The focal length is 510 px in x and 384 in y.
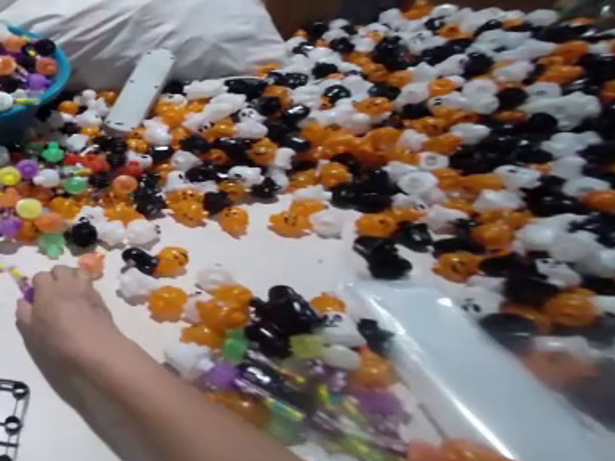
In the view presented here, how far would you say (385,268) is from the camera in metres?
0.72

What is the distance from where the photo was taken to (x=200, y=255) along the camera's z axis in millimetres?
660

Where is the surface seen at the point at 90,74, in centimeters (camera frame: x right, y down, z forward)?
(-31.6, -35.0, 80.4)

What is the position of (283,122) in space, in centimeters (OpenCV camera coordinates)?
(-2.4, -20.9, 82.9)

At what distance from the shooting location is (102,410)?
399 millimetres

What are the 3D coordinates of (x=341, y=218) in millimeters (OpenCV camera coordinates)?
(39, -21, 773)

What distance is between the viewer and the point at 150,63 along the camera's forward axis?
79.3cm

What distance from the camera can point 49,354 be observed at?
0.41 meters

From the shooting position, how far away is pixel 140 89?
30.73 inches

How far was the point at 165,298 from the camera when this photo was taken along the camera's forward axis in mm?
540

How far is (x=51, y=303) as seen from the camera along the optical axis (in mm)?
426

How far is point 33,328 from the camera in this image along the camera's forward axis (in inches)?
16.59
